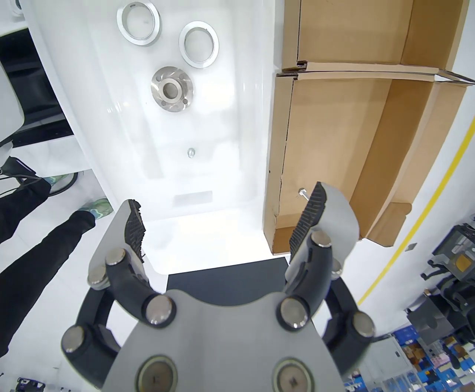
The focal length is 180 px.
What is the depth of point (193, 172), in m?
0.321
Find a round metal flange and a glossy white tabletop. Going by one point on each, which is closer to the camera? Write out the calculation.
Round metal flange: at (171, 75), depth: about 22.7 cm
Glossy white tabletop: at (207, 130), depth: about 28.3 cm
Depths: 22.7 < 28.3
Closer: round metal flange
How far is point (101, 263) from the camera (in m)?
0.080
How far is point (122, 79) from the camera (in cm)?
23.3
